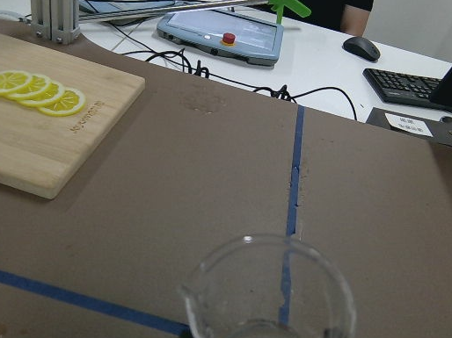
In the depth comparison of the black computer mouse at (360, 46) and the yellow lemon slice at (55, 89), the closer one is the yellow lemon slice.
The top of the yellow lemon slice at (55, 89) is 2.9 cm above the table.
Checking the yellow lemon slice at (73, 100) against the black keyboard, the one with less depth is the yellow lemon slice.
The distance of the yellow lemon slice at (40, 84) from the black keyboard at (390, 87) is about 78.4 cm.
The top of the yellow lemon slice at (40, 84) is 3.1 cm above the table.
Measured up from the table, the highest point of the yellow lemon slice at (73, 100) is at 2.3 cm.
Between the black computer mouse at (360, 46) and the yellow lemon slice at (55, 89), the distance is 87.9 cm.
